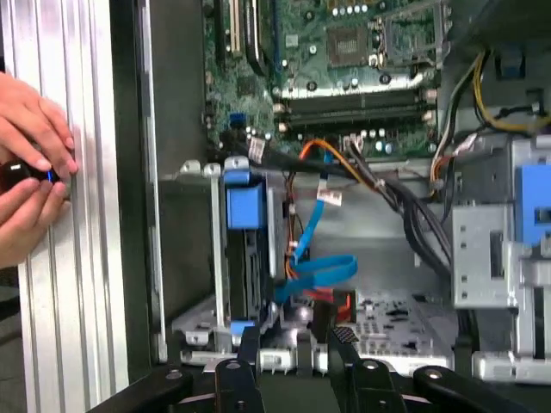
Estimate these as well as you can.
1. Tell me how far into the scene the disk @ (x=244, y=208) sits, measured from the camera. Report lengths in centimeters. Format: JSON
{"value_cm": 24}
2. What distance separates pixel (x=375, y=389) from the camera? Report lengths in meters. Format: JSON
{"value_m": 0.10}
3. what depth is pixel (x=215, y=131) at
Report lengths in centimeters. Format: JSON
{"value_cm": 39}
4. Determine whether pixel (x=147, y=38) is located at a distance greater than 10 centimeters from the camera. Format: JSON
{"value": true}
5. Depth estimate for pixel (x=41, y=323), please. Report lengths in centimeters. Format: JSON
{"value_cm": 46}
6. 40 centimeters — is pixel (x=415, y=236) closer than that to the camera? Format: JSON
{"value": true}
